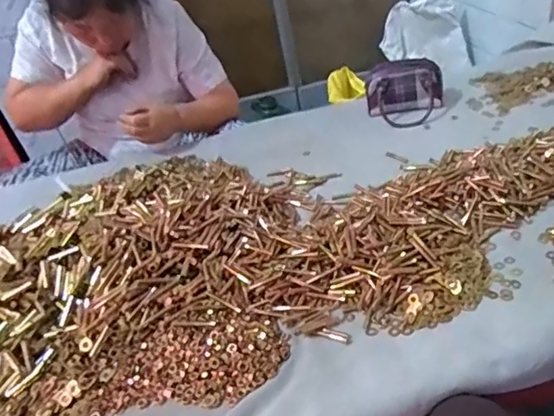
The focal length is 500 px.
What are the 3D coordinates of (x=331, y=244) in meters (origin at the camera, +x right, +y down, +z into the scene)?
(0.086, 0.057, 0.757)

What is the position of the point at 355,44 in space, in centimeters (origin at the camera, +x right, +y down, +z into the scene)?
(34.4, -66.3, 215.1)

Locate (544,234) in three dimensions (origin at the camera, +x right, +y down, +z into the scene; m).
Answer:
(0.421, 0.040, 0.725)

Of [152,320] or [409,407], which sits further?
[152,320]

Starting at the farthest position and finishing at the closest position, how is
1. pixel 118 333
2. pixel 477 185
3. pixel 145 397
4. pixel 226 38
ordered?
pixel 226 38 → pixel 477 185 → pixel 118 333 → pixel 145 397

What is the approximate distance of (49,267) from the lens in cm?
79.6

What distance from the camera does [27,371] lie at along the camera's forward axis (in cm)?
70.0

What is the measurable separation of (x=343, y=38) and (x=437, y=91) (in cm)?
109.9

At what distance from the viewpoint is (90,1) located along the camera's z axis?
1175mm

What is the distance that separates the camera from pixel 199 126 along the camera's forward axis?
129.9cm

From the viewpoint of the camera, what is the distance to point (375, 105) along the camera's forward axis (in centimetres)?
117.0

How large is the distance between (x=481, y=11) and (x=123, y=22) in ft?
3.923

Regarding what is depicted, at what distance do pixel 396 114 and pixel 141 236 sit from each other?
0.649m

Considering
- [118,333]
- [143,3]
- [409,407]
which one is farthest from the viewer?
[143,3]

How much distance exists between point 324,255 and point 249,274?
0.114 m

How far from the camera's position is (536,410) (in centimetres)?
58.7

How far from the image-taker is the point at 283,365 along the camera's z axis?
2.082 feet

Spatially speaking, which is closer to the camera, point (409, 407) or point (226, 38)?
point (409, 407)

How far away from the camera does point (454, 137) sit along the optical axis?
106.2cm

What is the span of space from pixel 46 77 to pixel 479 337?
1181 millimetres

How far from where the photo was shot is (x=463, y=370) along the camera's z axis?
570mm

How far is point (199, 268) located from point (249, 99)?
138.9 cm

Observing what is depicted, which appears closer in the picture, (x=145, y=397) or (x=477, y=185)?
(x=145, y=397)
